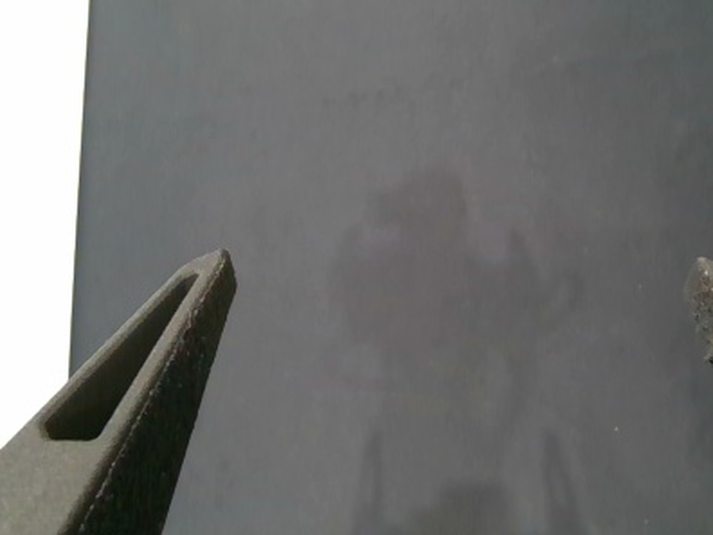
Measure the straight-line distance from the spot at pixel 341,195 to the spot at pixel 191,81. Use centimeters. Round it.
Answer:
The straight-line distance between the spot at pixel 341,195 and the spot at pixel 191,81 is 15 centimetres.
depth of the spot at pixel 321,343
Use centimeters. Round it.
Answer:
The z-distance from the camera to the spot at pixel 321,343 is 38 centimetres.
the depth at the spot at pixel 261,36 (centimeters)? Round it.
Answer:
Along the camera's viewing axis, the spot at pixel 261,36 is 46 centimetres out.
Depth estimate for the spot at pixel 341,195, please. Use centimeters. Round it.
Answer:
The spot at pixel 341,195 has a depth from the camera of 41 centimetres.
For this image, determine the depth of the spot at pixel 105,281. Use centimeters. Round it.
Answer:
From where the picture was taken, the spot at pixel 105,281 is about 42 centimetres away.
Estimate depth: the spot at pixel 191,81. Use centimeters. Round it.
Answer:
Relative to the camera, the spot at pixel 191,81 sits at a depth of 46 centimetres.
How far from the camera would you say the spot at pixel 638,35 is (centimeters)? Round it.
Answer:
The spot at pixel 638,35 sits 41 centimetres from the camera.
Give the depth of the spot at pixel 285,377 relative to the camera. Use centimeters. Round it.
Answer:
The picture puts the spot at pixel 285,377 at a depth of 38 centimetres.
